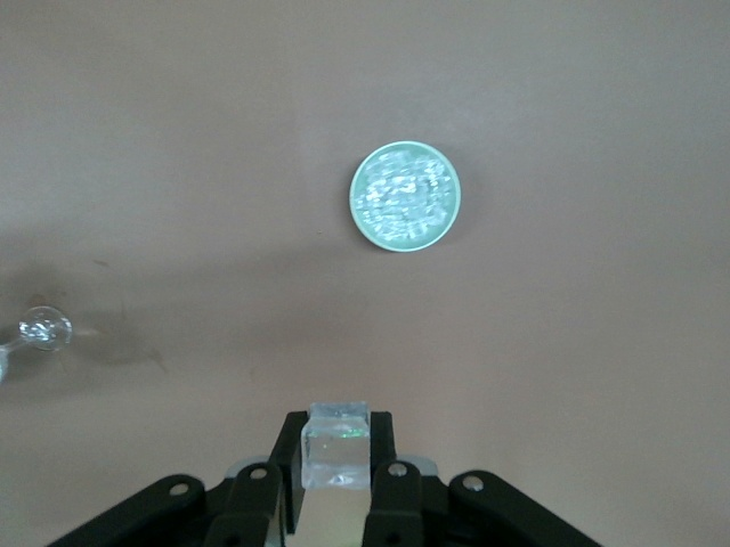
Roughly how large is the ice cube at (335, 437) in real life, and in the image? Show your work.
Real size ≈ 2.8 cm
Edge pixels: (335, 403), (335, 487)
Size in pixels = 487 - 403 = 84 px
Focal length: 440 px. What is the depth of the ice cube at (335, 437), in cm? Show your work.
Depth = focal length · real size / size in pixels = 440 · 2.8 / 84 = 14.7 cm
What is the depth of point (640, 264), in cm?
61.8
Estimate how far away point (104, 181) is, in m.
0.59
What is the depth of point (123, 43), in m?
0.55
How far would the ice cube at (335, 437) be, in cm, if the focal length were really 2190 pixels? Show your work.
Depth = focal length · real size / size in pixels = 2190 · 2.8 / 84 = 73.0 cm
